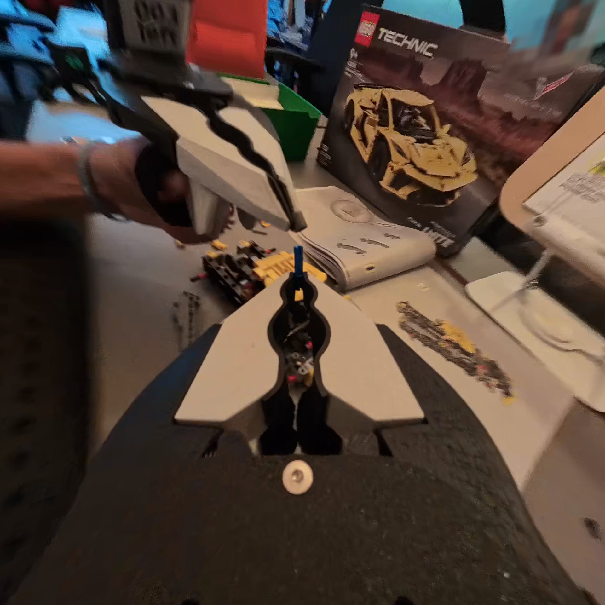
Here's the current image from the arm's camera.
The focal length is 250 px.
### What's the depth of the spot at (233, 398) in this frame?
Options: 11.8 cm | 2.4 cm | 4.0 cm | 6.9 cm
6.9 cm

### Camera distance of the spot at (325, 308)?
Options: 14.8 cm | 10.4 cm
10.4 cm

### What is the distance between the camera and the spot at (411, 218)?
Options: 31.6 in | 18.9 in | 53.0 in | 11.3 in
18.9 in

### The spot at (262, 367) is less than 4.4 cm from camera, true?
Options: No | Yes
No

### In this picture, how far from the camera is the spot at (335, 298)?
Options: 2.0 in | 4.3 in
4.3 in

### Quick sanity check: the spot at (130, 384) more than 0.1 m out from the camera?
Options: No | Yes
Yes

